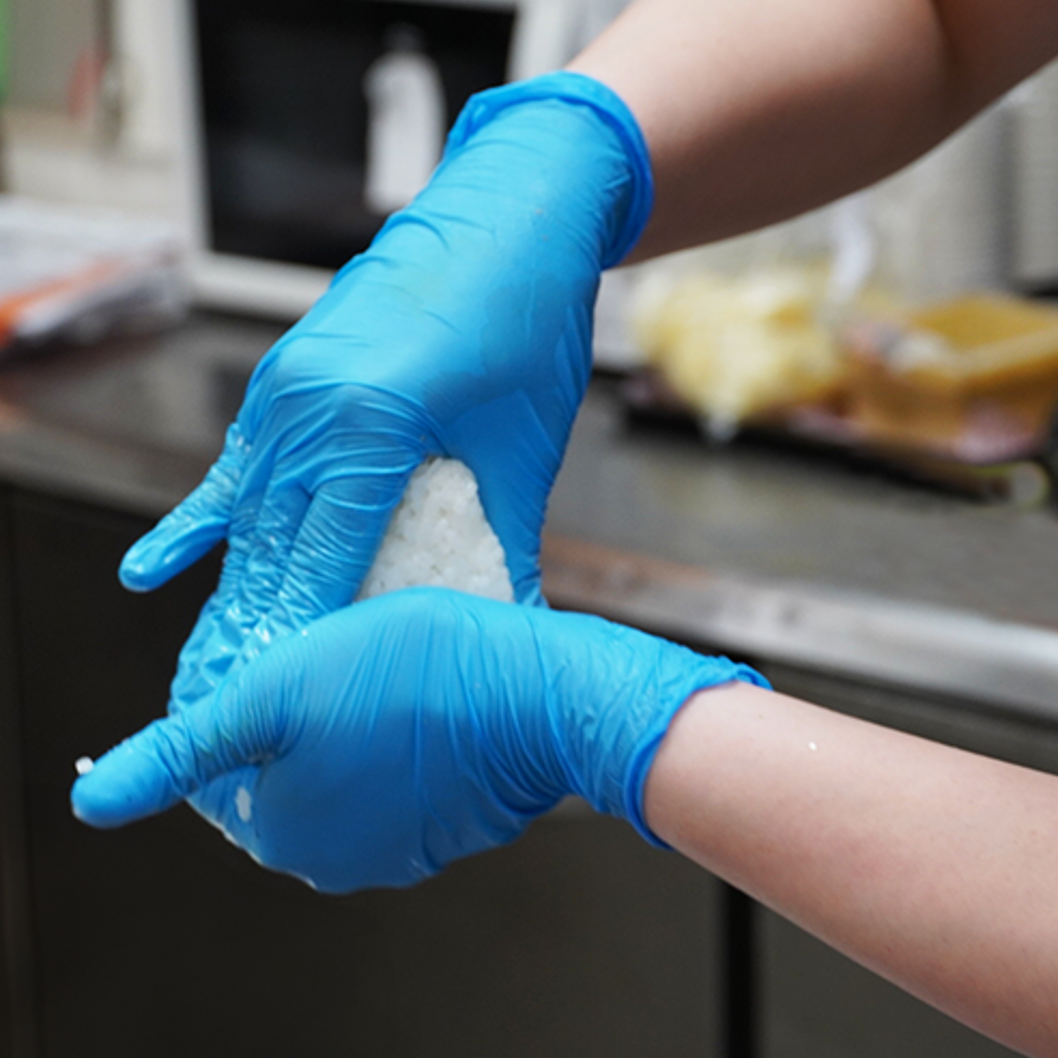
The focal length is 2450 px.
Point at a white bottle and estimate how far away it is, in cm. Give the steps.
Pixel: (403, 121)
Opposite edges: (394, 211), (409, 29)
Span in the image = √((409 - 394)² + (211 - 29)²) = 183 px
Actual span ≈ 12.1 cm
Distance from the camera = focal length × actual span / span in the image = 2450 × 12.1 / 183 = 162.0 cm
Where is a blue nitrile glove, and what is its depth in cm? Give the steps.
Pixel: (413, 738)
Opposite edges: (72, 796), (755, 674)
Span in the image = √((755 - 72)² + (796 - 674)²) = 694 px
Actual span ≈ 21.6 cm
Distance from the camera = focal length × actual span / span in the image = 2450 × 21.6 / 694 = 76.3 cm
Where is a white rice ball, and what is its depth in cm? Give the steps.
Pixel: (439, 538)
Opposite edges: (433, 585), (450, 459)
Span in the image = √((450 - 433)² + (585 - 459)²) = 127 px
Actual span ≈ 4.2 cm
Distance from the camera = focal length × actual span / span in the image = 2450 × 4.2 / 127 = 81.0 cm
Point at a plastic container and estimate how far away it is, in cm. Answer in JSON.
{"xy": [968, 375], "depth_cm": 135.8}
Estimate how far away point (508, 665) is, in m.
0.757
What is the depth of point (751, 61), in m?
0.860
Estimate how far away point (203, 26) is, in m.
1.721
